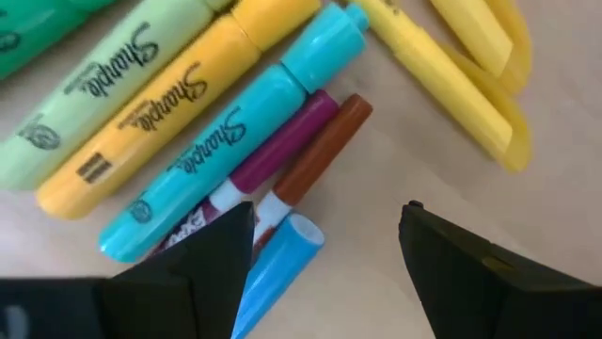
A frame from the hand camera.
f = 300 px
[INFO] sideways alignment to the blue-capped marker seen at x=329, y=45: left: 0.2 centimetres
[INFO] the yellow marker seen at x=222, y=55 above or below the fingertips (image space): above
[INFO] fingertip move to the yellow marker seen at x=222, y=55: left: 3.6 centimetres, up: 5.6 centimetres and forward: 0.8 centimetres
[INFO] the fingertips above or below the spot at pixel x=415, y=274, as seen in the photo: above
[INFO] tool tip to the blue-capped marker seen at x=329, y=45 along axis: 1.0 centimetres
